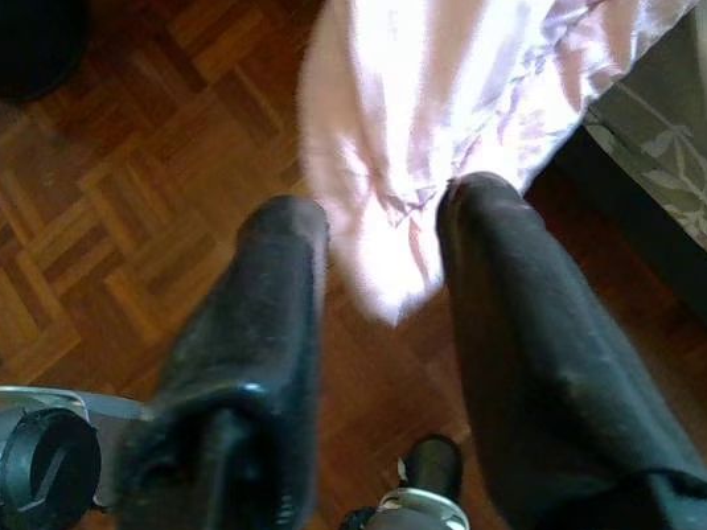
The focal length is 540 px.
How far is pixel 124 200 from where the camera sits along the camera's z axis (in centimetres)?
83.5

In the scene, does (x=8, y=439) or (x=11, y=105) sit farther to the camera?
(x=11, y=105)

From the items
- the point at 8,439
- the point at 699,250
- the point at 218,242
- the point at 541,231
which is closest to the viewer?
the point at 541,231

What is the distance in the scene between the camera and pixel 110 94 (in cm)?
87.5

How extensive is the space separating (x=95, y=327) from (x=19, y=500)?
1.683 feet

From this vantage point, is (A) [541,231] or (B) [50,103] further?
(B) [50,103]

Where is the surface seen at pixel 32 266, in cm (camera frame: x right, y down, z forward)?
(-51.2, 0.3, 85.7)

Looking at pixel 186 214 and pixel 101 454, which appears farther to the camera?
pixel 186 214

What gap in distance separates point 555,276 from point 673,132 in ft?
1.29

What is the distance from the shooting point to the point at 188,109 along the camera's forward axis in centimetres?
83.4

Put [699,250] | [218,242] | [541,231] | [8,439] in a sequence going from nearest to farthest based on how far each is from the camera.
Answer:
[541,231], [8,439], [699,250], [218,242]

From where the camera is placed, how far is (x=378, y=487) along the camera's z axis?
68.4 cm

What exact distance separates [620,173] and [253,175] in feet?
1.63

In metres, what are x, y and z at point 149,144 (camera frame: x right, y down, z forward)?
(-0.320, -0.188, 0.841)

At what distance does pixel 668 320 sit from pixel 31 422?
661 millimetres

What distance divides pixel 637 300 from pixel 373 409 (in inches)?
14.27

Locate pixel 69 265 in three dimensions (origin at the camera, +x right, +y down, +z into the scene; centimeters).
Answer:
(-44.6, 0.1, 84.2)

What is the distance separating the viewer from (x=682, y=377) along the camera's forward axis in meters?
0.62

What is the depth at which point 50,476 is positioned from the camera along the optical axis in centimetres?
35.2

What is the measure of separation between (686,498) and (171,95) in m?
0.90

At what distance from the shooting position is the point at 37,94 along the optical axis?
2.879 feet

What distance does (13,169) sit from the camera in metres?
0.90

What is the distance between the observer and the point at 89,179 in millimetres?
858
